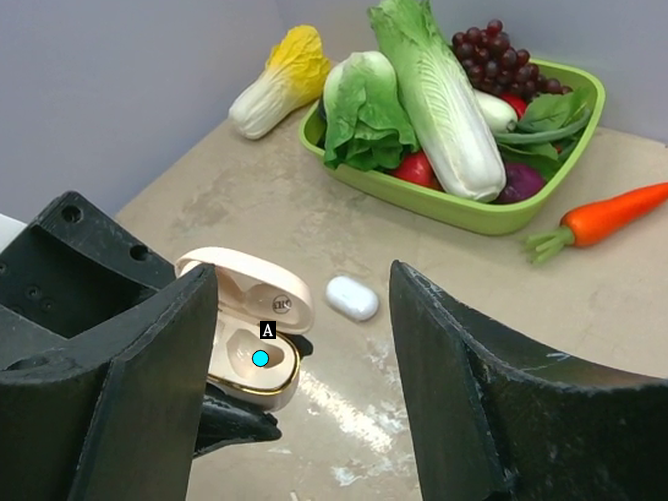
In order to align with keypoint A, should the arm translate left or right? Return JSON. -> {"result": "left"}
